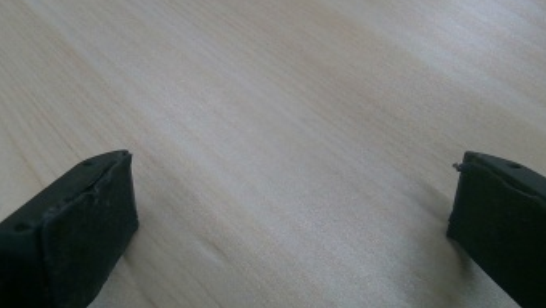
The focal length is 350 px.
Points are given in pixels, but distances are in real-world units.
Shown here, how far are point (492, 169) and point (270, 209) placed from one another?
0.06m

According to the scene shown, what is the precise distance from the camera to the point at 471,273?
3.82 inches

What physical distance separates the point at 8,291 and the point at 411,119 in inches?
4.46

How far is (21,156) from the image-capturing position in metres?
0.11

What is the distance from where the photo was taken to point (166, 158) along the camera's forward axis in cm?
10.8

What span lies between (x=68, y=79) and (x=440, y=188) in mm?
129

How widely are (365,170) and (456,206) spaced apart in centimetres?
3.0

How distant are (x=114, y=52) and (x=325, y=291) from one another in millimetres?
108

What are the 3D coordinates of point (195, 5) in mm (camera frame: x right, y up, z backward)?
(-31, 60, -137)

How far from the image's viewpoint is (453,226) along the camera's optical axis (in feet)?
0.32

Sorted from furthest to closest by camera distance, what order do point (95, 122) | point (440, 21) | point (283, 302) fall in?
point (440, 21)
point (95, 122)
point (283, 302)

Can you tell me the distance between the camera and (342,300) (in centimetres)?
9.3

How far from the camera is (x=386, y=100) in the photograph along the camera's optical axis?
0.394ft

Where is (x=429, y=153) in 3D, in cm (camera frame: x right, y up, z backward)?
(4.9, 0.0, -11.2)

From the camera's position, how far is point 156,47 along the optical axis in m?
0.13

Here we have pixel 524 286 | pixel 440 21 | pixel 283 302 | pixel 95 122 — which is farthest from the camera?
pixel 440 21

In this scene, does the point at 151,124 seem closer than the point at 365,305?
No

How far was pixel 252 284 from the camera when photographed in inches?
3.68

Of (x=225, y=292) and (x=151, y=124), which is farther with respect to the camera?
(x=151, y=124)

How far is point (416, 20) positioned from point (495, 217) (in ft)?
0.30

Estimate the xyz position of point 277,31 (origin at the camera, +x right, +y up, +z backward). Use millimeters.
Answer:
(1, 47, -132)

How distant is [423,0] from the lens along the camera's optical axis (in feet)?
0.46

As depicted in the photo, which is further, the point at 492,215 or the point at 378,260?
the point at 378,260
